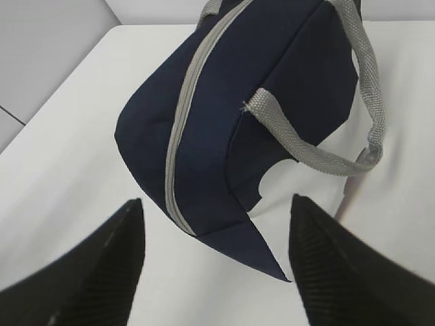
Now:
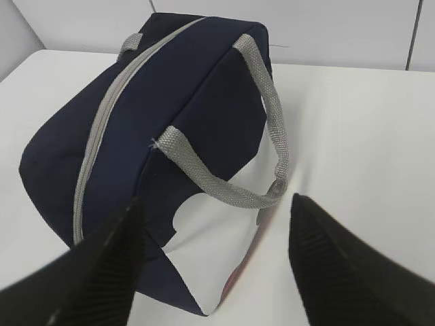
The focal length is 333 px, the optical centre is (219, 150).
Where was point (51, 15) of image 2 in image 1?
out of view
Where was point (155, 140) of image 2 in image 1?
[246, 103]
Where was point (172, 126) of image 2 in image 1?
[262, 88]
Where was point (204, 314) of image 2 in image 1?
[288, 280]
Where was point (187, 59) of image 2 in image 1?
[274, 16]
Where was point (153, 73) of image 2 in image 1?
[239, 34]
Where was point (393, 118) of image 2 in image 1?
out of view
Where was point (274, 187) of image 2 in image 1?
[368, 154]
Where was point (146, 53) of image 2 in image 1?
[230, 14]
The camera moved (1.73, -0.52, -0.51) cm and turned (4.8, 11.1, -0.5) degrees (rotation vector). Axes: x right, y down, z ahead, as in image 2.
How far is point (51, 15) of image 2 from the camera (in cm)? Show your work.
Match in image 1: out of view, so can't triangulate
Depth ≈ 74.0 cm
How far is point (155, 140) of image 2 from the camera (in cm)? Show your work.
Match in image 1: (246, 103)
Lens distortion: small
Without the rotation = (246, 103) rotated by (-4.8, -11.1, 0.5) degrees = (182, 131)
Disparity in x = 182 − 155 = 27 px
Pixels from centre = 182 − 219 = -37 px
Depth = (focal length × move right − pixels from centre × move ahead) / disparity = (333 × 1.73 − (-37) × (-0.51)) / 27 = (576.09 − 18.87) / 27 = 557.22 / 27 = 20.6 cm
